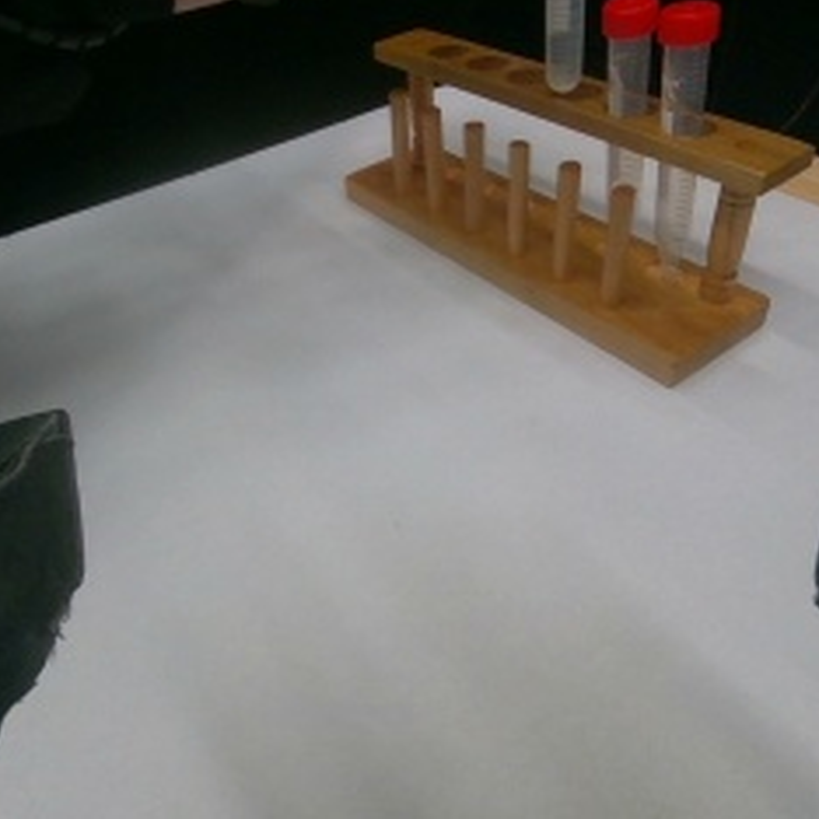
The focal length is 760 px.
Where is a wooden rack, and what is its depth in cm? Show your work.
Pixel: (666, 320)
Edge pixels: (532, 307), (600, 82)
Span in the image = sqrt((600 - 532)^2 + (307 - 82)^2) = 235 px
True span: about 10.7 cm
Depth = focal length * true span / span in the image = 760 * 10.7 / 235 = 34.6 cm
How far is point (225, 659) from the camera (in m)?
0.24
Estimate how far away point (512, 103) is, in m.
0.37
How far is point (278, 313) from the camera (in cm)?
38.7
